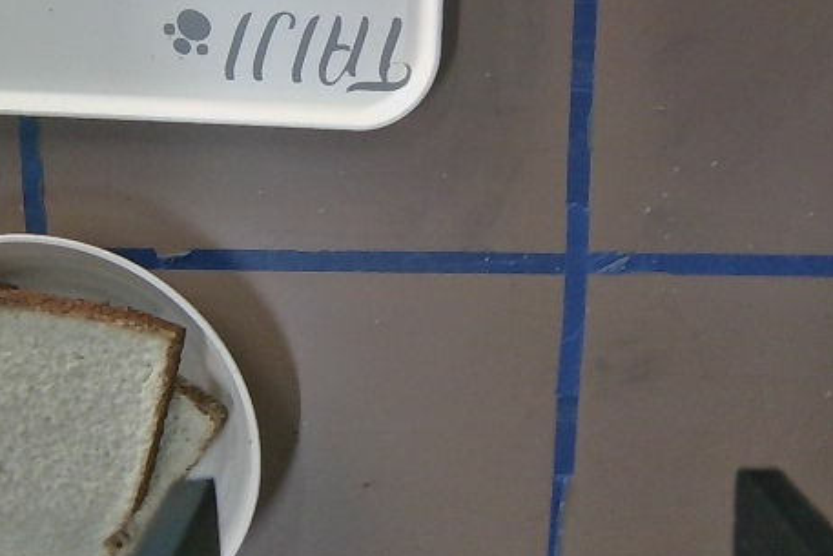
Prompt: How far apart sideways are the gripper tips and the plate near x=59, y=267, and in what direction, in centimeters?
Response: My estimate is 16.6 cm left.

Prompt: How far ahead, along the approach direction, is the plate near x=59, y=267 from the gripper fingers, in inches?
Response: The plate near x=59, y=267 is 8.4 in ahead.

